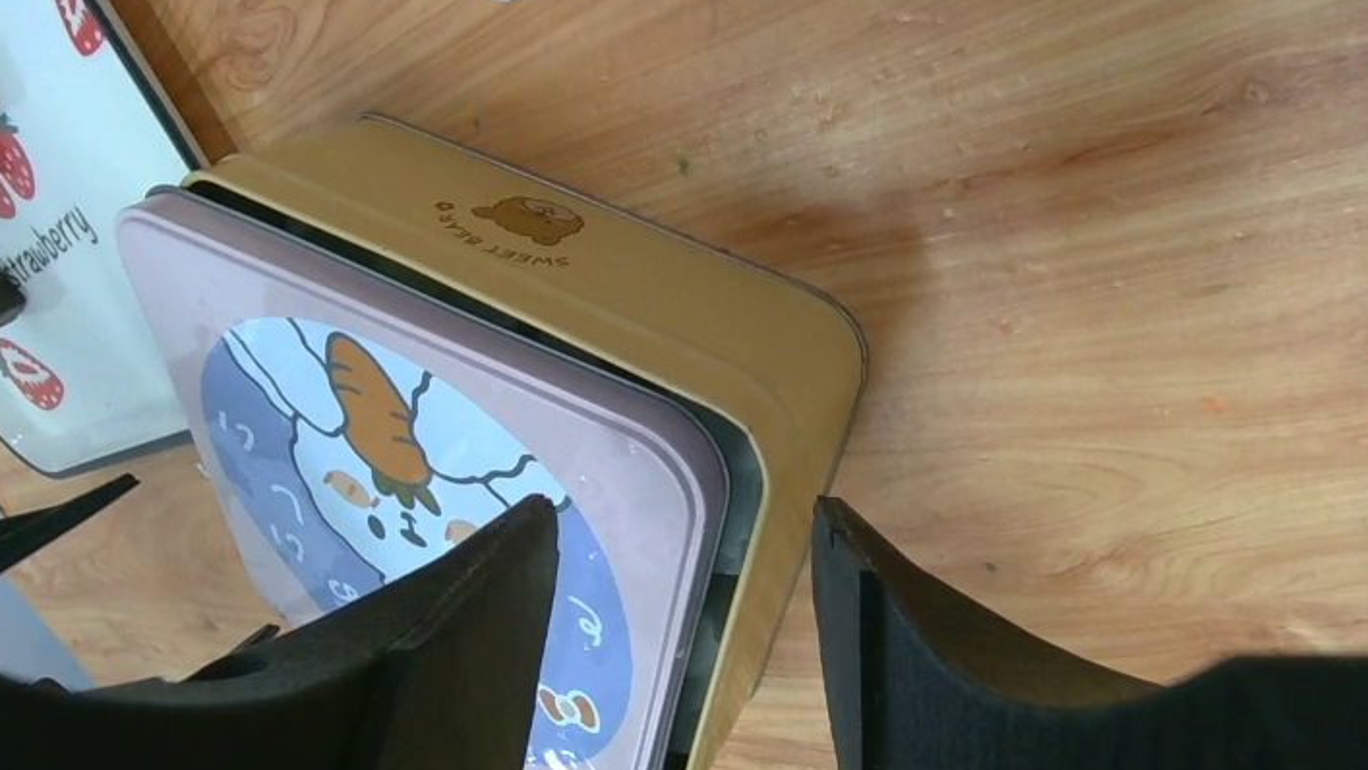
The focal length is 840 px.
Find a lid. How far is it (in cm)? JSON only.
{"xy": [384, 418], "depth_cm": 21.5}
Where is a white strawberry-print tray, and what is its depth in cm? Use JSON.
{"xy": [59, 376], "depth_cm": 44.9}
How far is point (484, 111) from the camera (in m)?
0.231
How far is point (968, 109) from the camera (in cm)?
17.3
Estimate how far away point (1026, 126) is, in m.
0.170
